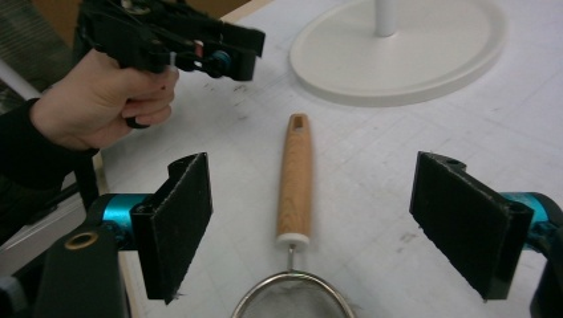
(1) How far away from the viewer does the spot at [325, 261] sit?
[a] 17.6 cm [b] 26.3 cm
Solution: a
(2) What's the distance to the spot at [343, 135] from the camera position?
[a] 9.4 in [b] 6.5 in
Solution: a
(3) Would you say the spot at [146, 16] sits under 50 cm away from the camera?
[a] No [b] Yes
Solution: b
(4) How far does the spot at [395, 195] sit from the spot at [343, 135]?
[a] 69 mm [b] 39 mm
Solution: a
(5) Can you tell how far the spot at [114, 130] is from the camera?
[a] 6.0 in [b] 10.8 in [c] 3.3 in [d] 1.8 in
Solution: b
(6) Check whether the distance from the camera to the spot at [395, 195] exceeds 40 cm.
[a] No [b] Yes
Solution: a
